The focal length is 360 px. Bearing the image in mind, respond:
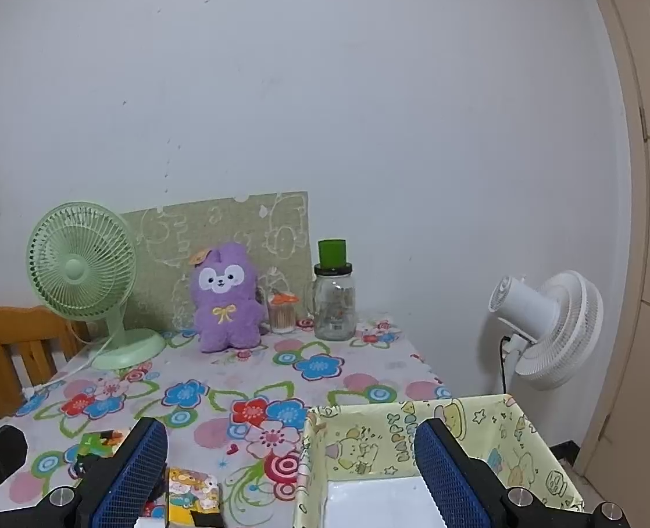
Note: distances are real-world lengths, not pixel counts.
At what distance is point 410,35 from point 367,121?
26.7cm

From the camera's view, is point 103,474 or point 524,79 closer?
point 103,474

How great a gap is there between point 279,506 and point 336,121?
713 millimetres

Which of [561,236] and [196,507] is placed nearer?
[196,507]

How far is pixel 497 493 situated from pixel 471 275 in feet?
2.77

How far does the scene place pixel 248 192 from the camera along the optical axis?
74.5 centimetres

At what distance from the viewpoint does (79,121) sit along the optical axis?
0.65 meters

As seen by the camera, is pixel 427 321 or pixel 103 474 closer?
pixel 103 474

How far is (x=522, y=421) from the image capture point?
0.25 m

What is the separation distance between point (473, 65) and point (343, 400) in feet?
2.73

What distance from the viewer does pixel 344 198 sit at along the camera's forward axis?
77.4 centimetres

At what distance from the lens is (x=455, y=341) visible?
2.873 ft

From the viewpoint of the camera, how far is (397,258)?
2.672 ft

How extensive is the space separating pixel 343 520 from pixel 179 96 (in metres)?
0.80

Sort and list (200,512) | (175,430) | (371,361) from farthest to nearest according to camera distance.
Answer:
(371,361), (175,430), (200,512)

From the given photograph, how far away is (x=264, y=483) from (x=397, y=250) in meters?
0.60

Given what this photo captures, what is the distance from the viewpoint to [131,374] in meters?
0.56

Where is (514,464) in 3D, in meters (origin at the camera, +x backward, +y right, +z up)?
(-0.242, 0.170, -0.162)

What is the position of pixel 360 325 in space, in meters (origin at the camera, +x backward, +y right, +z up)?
(-0.743, 0.076, -0.128)

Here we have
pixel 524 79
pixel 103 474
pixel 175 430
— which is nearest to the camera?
pixel 103 474

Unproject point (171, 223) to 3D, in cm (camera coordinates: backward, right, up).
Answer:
(-73.0, -33.0, 9.8)

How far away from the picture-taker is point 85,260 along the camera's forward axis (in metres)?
0.50

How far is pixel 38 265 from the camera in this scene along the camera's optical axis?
1.583ft
